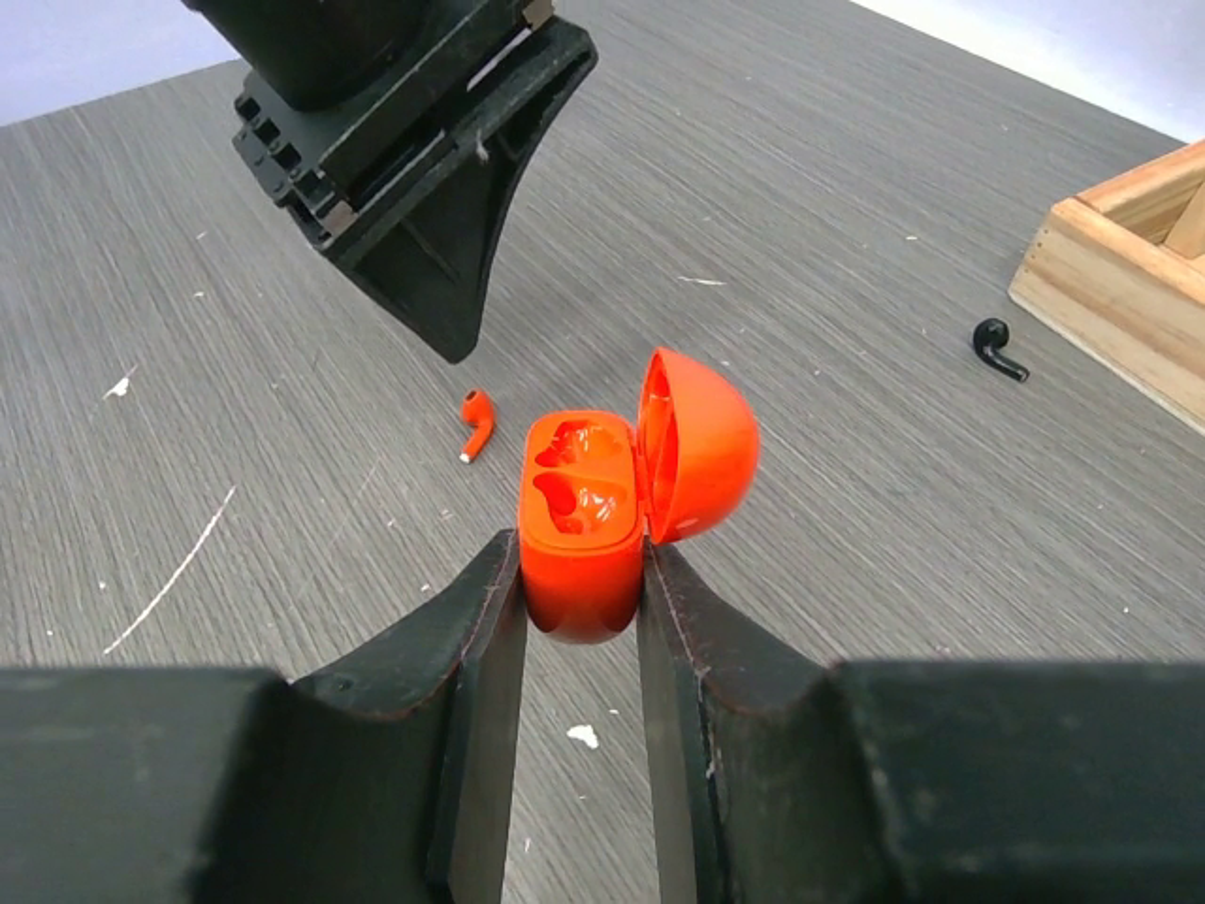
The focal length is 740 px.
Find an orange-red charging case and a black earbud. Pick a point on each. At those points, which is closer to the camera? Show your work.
Orange-red charging case: at (605, 484), depth ~ 12.6 cm
Black earbud: at (989, 338), depth ~ 34.0 cm
Comparison: 12.6 < 34.0
Answer: orange-red charging case
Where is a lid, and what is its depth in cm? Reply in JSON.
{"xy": [697, 428], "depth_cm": 11.6}
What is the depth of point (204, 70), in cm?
55.7
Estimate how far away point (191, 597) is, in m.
0.279
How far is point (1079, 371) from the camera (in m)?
0.338
